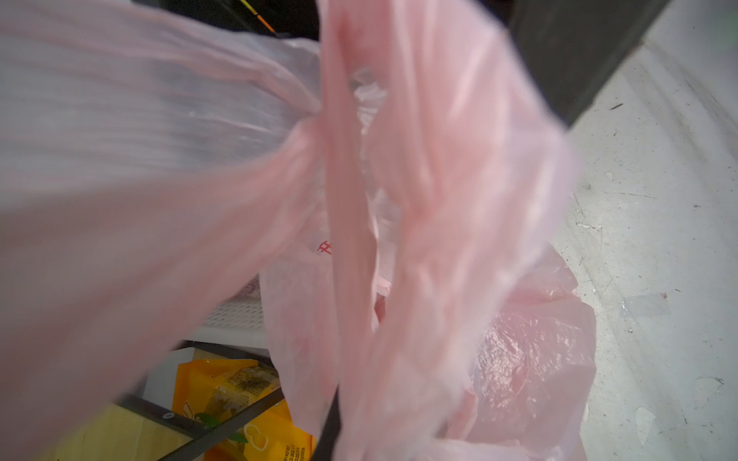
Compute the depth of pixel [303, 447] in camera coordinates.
26.8 cm
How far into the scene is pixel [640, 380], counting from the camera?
24.6 cm
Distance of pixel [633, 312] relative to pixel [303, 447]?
35.5 cm
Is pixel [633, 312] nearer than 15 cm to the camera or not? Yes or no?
No
